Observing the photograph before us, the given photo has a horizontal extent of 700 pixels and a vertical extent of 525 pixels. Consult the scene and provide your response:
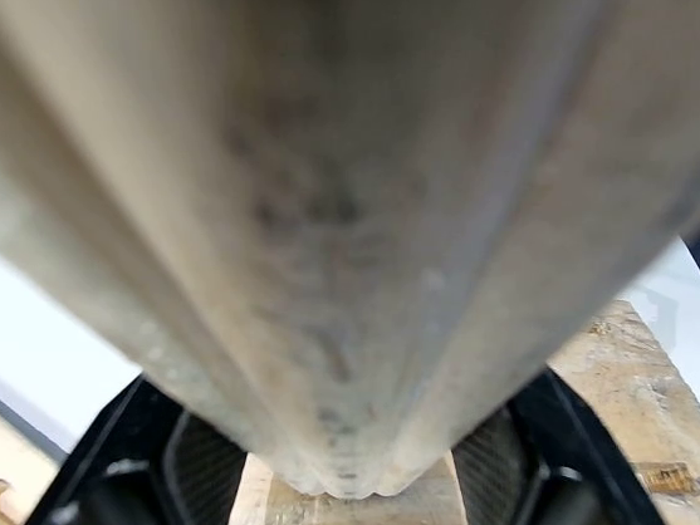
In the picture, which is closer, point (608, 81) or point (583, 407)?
point (608, 81)

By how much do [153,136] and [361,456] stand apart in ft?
0.197

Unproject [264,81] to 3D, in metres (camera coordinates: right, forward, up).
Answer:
(-0.008, 0.039, 0.018)

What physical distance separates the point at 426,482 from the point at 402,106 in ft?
0.297

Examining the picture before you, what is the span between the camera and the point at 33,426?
0.158 m

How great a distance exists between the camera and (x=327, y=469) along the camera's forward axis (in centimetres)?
7.3

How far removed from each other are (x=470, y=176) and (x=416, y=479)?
7.8 centimetres

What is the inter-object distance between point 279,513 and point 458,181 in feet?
0.302

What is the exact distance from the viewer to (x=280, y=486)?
0.098 m

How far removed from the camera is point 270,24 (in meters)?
0.038

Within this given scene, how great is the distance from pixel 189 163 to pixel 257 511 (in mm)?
90

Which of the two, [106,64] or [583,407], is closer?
[106,64]

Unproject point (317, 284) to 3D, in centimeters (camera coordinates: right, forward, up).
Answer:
(-0.4, 4.8, -0.3)

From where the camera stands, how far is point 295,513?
0.092 meters

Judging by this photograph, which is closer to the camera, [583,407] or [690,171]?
[690,171]

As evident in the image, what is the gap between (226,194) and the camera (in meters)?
0.044

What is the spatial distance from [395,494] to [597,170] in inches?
3.29

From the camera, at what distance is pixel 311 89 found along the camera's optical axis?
39mm

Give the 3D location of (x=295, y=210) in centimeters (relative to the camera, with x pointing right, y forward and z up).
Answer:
(-0.7, 4.8, 0.6)

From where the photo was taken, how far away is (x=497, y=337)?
0.177 ft

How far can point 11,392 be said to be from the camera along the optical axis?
166 mm
